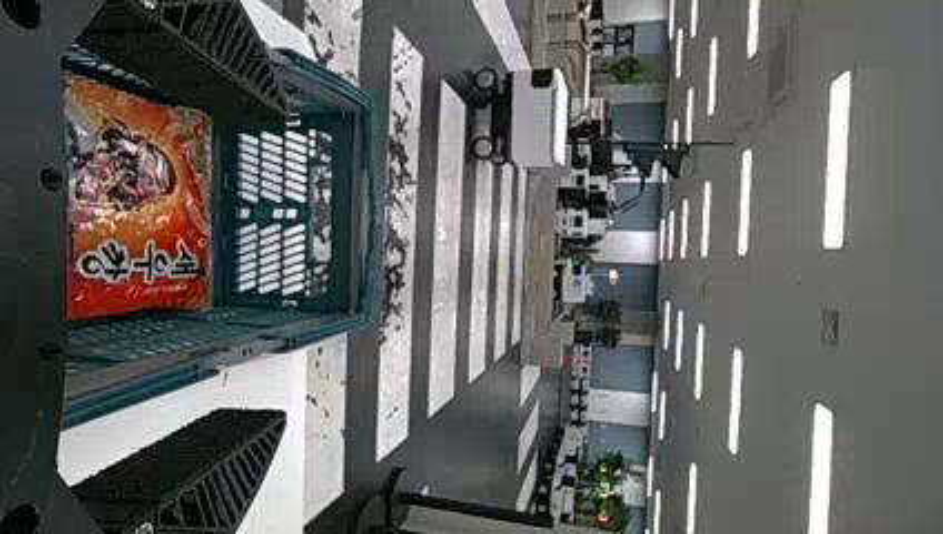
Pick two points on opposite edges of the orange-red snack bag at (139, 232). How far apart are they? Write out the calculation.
True span ≈ 15.2 cm
Endpoints: (139, 96), (139, 310)
Span in the image = 310 - 96 = 214 px
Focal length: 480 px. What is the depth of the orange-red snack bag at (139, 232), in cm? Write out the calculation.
Distance from the camera = focal length × true span / span in the image = 480 × 15.2 / 214 = 34.1 cm
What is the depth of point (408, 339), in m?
2.82
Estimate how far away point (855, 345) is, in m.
3.11
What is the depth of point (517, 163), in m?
4.00
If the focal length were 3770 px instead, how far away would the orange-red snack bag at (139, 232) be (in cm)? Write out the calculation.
Distance from the camera = focal length × true span / span in the image = 3770 × 15.2 / 214 = 267.8 cm
